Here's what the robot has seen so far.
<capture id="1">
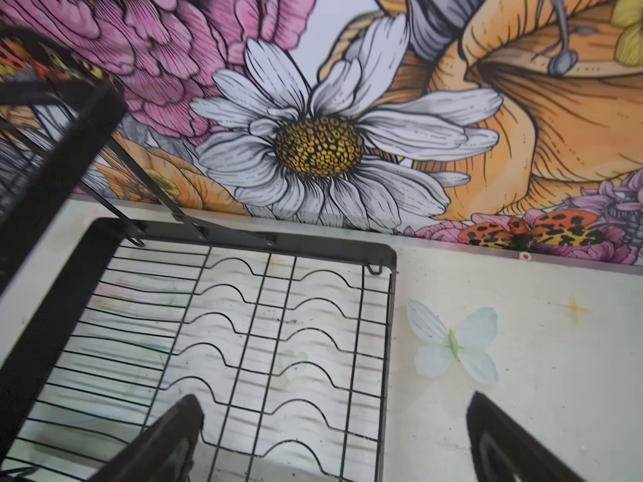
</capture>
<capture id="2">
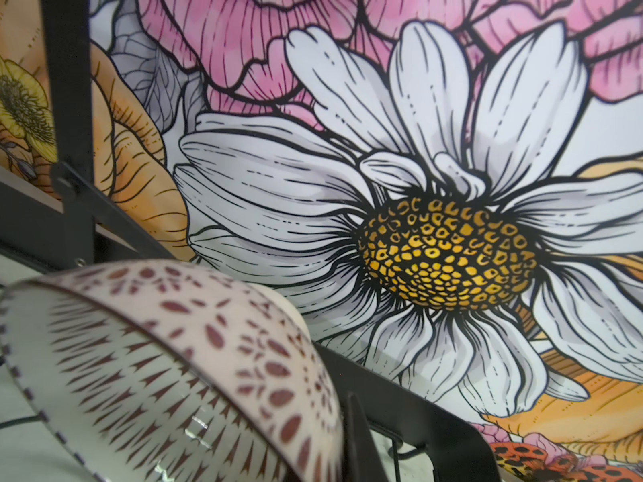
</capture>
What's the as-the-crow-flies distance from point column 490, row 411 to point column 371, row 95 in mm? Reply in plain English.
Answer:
The distance is about 257 millimeters.
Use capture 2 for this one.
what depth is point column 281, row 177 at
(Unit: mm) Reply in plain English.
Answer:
166 millimeters from the camera.
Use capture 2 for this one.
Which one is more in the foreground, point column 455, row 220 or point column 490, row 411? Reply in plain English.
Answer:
That's point column 455, row 220.
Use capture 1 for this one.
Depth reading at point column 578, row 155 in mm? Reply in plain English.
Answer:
Maybe 228 millimeters.
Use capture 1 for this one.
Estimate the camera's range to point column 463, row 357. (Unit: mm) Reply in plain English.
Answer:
About 292 millimeters.
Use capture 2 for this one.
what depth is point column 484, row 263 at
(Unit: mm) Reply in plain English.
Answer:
158 millimeters.
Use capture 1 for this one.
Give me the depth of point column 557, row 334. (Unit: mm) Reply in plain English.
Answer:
Maybe 288 millimeters.
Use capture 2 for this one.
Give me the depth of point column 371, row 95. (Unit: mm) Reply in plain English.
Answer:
132 millimeters.
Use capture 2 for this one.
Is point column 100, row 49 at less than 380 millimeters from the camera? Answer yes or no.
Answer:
yes
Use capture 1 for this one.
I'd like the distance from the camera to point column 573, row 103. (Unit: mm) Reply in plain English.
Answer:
198 millimeters from the camera.
